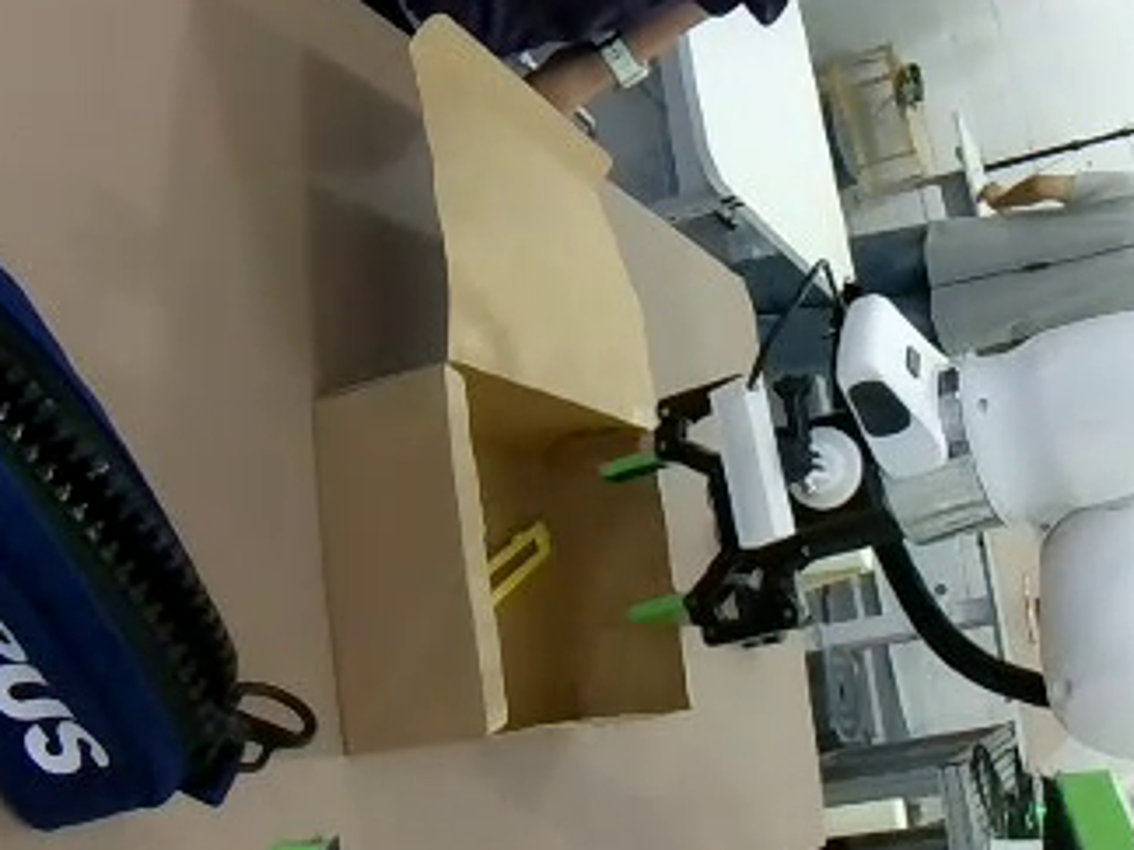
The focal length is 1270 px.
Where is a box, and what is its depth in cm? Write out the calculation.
Position in the image: (547, 365)
Edge pixels: (434, 22), (517, 727)
Apparent size = √((517 − 434)² + (727 − 22)²) = 710 px
True size ≈ 41.2 cm
Distance = focal length × true size / apparent size = 1270 × 41.2 / 710 = 73.7 cm
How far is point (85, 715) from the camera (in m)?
0.370
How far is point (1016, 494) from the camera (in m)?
0.605
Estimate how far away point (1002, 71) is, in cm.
448.0
